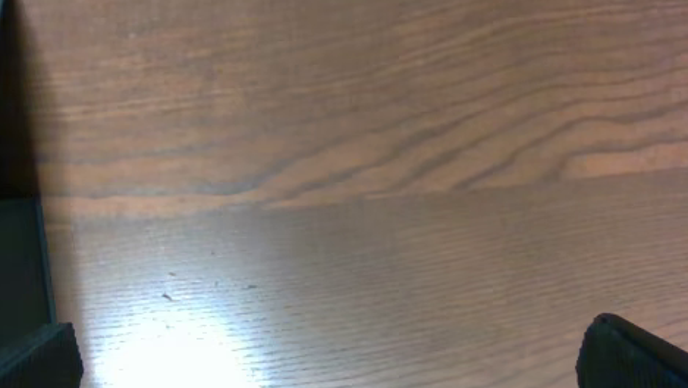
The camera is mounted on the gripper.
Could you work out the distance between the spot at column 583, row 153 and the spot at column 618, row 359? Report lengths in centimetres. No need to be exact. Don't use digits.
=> Thirty-two centimetres.
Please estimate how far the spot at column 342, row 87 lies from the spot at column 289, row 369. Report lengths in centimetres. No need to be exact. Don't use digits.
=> Twenty-one centimetres.
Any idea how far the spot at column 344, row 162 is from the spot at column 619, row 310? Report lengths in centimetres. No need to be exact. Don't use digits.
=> Twenty-four centimetres.
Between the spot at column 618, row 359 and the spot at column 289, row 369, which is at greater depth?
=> The spot at column 289, row 369.
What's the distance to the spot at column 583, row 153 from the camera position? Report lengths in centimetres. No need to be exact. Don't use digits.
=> Thirty-seven centimetres.
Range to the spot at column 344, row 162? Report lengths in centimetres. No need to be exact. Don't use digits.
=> Thirty-five centimetres.
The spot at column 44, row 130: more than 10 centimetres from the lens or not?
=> Yep.
